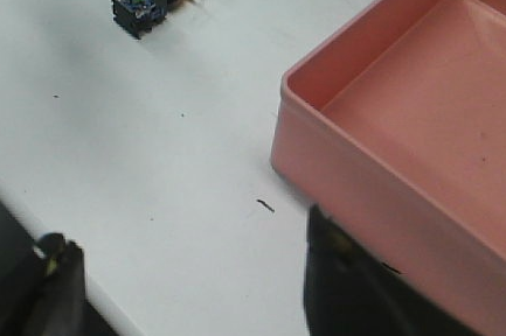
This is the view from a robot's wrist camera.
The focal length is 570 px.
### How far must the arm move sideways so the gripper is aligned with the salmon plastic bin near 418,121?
right by 19.6 cm

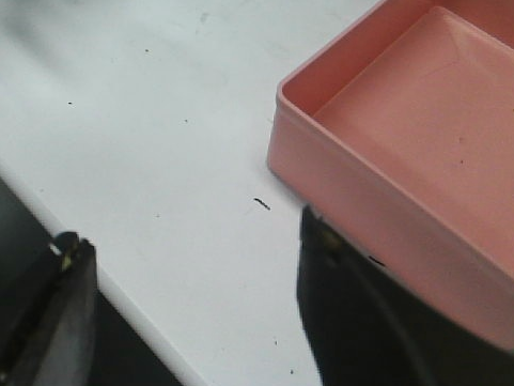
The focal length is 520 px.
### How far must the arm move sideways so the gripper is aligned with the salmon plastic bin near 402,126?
right by 19.7 cm

